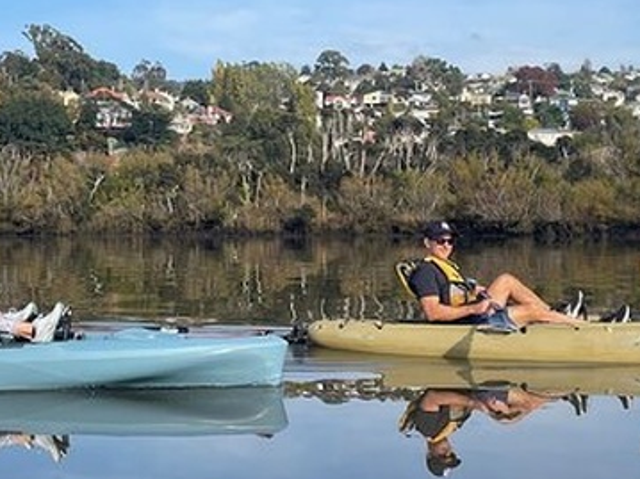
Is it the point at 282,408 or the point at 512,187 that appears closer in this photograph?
the point at 282,408

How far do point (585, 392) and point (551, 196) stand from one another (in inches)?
1613

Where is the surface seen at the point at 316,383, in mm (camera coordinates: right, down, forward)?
(-35, 1363, 12710)

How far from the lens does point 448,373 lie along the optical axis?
42.9ft

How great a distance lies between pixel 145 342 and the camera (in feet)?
38.3

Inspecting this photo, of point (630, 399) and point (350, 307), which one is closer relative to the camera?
point (630, 399)

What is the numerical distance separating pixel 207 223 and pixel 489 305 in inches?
1683

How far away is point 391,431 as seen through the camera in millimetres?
10299

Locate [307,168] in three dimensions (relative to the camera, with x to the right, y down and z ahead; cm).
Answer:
(-55, -311, 5872)

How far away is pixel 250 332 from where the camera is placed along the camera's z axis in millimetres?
15746

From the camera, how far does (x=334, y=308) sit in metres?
21.6

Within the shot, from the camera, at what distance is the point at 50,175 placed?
56724 mm

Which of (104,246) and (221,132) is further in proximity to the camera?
(221,132)

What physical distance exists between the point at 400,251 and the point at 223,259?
7743 millimetres

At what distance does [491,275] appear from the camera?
31.7 meters

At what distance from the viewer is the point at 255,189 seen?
56898 millimetres

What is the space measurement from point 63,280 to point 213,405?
57.4ft

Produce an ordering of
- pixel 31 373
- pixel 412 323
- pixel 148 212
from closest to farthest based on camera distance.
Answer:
pixel 31 373
pixel 412 323
pixel 148 212

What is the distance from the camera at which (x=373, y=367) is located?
1342 cm

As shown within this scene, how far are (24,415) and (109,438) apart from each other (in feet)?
3.75

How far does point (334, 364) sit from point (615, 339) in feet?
9.16

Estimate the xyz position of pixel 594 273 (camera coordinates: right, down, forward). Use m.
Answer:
(6.32, 0.78, 31.24)

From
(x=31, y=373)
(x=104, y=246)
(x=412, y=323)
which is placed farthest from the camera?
(x=104, y=246)
